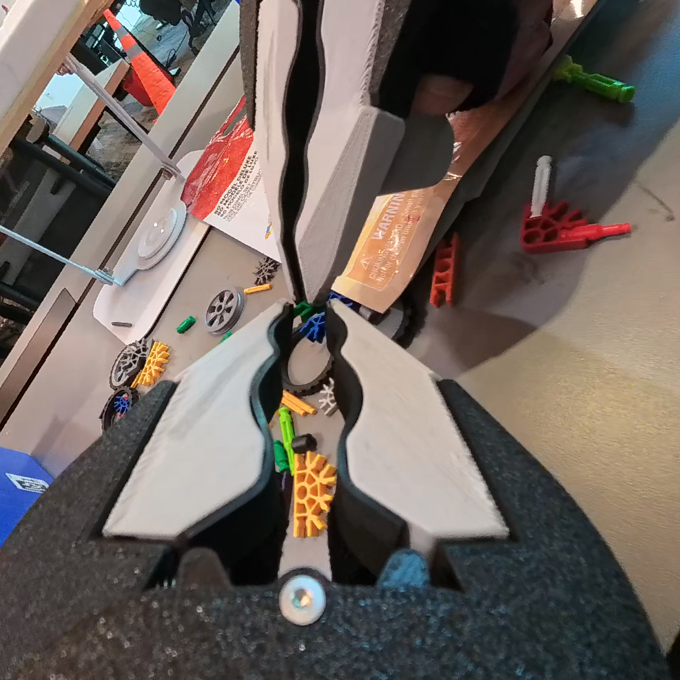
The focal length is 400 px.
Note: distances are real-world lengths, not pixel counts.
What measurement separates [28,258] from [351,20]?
1551 mm

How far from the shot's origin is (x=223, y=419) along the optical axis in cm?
8.2

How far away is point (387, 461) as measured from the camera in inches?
2.96

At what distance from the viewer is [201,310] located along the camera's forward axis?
1.030 ft

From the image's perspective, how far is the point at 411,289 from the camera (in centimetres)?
20.6

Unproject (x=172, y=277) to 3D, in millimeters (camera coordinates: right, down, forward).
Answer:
(-158, -58, 361)

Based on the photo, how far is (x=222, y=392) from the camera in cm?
9.0

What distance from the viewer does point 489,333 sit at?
17.4 centimetres

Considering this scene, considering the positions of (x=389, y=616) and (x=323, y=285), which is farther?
(x=323, y=285)

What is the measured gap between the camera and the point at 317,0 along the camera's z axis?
13.3 centimetres

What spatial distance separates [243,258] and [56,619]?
283mm

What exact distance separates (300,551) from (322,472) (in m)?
0.037

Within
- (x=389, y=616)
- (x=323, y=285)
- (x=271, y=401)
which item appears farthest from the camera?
(x=323, y=285)

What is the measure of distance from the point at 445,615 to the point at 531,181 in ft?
0.639

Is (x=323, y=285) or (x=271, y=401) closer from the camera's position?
(x=271, y=401)

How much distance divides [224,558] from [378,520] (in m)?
0.028

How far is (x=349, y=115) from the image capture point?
110mm

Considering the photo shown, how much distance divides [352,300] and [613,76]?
0.155 metres

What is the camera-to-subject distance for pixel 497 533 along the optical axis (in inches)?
2.54

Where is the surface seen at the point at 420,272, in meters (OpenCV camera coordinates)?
(0.040, -0.035, 0.208)

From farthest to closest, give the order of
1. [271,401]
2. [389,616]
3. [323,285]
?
[323,285]
[271,401]
[389,616]

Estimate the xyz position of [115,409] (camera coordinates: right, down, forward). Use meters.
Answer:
(-0.193, 0.060, 0.323)

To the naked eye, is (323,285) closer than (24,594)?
No
